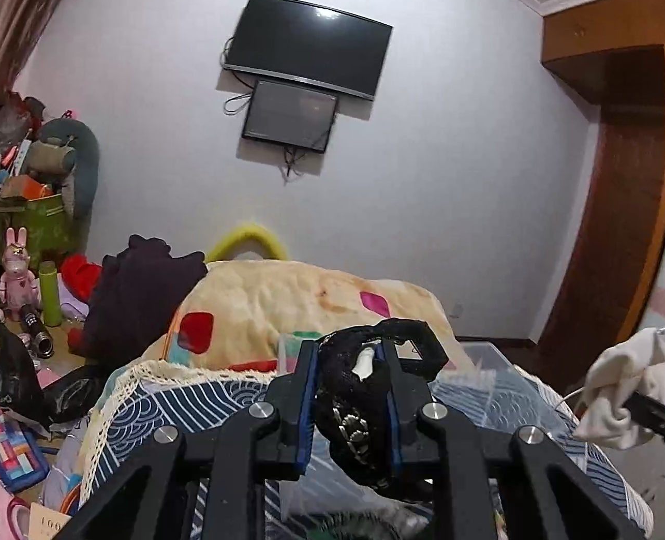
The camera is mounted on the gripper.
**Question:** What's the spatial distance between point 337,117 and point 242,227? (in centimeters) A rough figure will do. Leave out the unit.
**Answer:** 71

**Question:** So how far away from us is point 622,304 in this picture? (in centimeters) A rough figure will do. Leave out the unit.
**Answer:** 136

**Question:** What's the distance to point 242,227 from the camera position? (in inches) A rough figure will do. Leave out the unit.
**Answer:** 60

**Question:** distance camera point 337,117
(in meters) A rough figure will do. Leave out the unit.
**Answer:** 1.42

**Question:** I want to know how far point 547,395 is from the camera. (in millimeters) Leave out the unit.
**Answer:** 345

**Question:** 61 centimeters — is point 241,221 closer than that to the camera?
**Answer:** no

